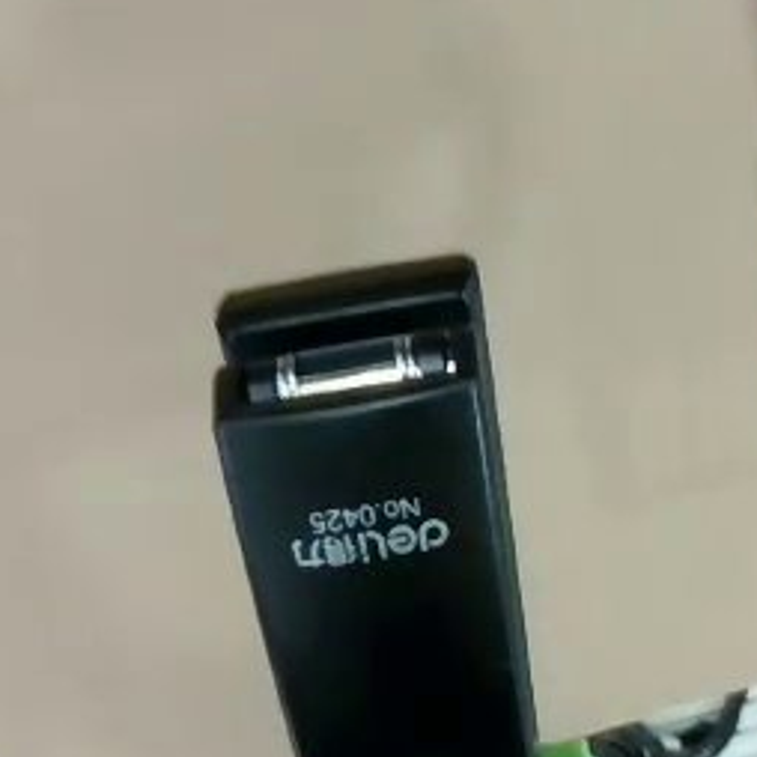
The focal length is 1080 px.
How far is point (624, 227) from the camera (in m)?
0.413
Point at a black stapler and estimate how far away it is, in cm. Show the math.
Pixel: (388, 686)
Endpoints: (282, 699), (527, 664)
Size in the image = √((527 - 282)² + (699 - 664)²) = 247 px
Actual size ≈ 2.7 cm
Distance from the camera = focal length · actual size / size in the image = 1080 · 2.7 / 247 = 11.8 cm
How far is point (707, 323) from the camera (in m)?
0.439
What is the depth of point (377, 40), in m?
0.362
